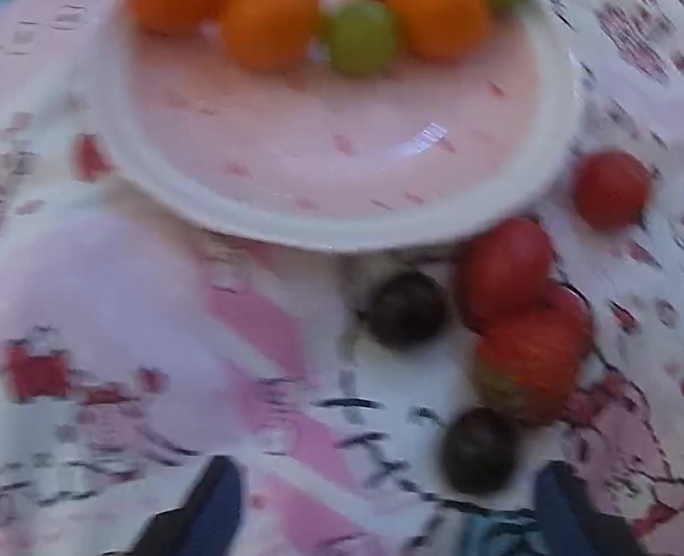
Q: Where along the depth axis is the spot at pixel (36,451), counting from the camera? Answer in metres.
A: around 0.127 metres
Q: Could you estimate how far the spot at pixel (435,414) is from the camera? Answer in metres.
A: around 0.147 metres
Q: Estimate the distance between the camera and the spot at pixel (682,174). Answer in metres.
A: around 0.183 metres
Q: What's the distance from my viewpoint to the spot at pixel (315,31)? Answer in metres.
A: around 0.177 metres
